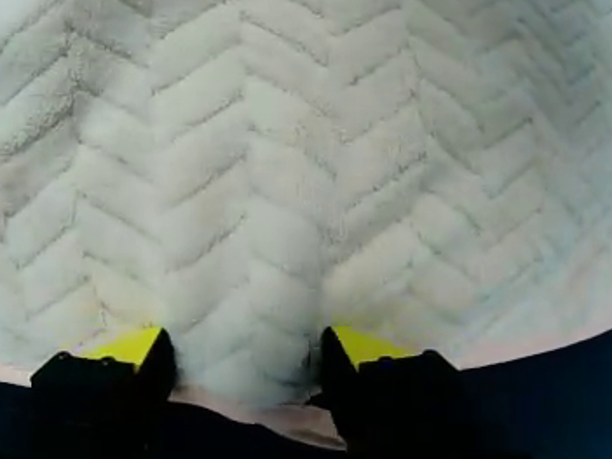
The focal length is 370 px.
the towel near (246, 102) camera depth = 10 cm
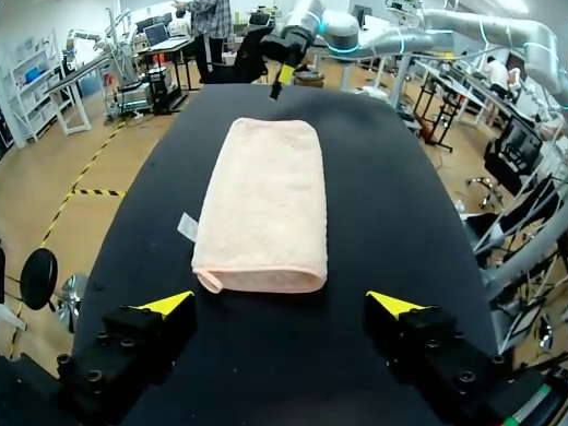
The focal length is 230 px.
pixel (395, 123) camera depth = 61 cm
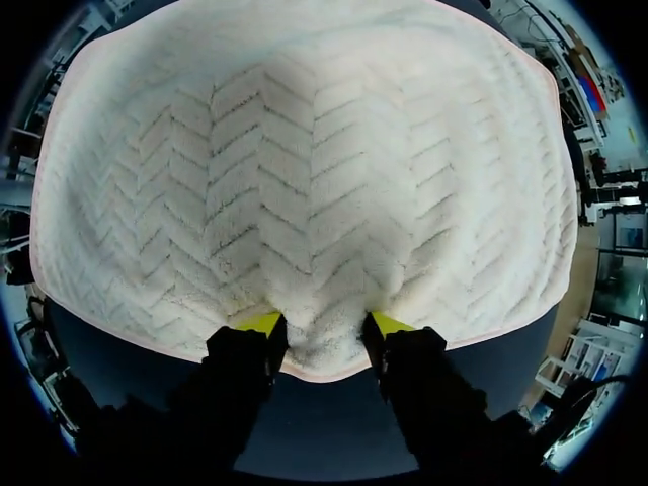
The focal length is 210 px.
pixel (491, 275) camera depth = 10 cm
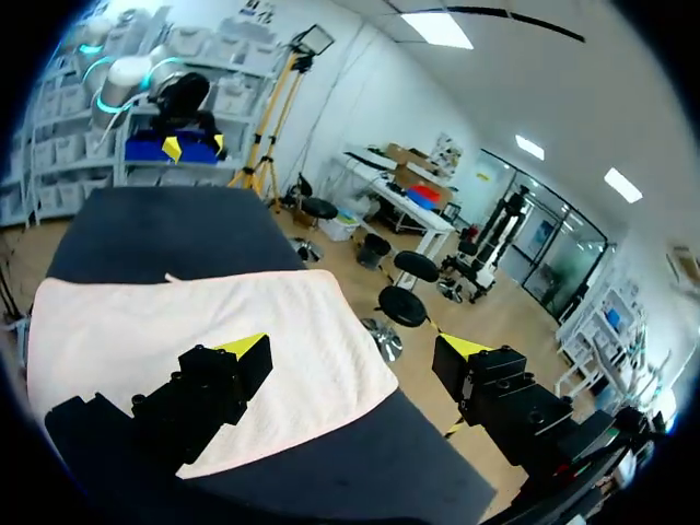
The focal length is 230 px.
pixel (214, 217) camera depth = 58 cm
